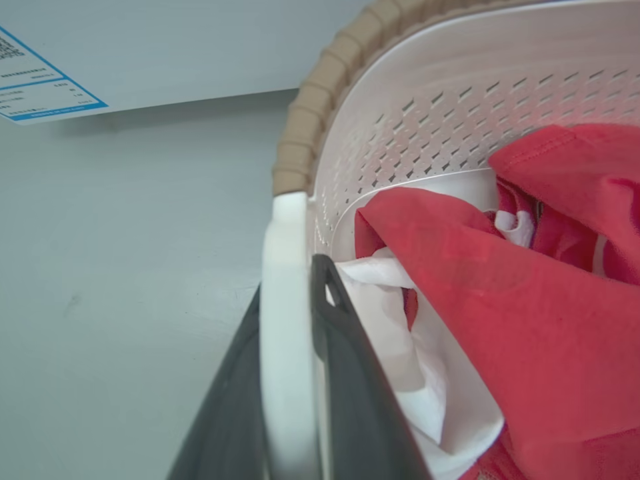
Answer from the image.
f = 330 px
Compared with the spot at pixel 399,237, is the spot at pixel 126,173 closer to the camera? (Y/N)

N.

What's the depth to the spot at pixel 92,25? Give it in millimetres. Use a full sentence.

The spot at pixel 92,25 appears at a camera distance of 142 millimetres.

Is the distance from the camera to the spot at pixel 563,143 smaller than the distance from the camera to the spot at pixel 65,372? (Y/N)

Y.

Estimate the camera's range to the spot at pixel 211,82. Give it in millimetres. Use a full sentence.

The camera is separated from the spot at pixel 211,82 by 198 millimetres.

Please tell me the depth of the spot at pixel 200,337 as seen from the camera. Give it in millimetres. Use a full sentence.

The spot at pixel 200,337 appears at a camera distance of 232 millimetres.

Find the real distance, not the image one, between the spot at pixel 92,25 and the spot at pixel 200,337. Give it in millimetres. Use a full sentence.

In the real scene, the spot at pixel 92,25 and the spot at pixel 200,337 are separated by 195 millimetres, point to point.

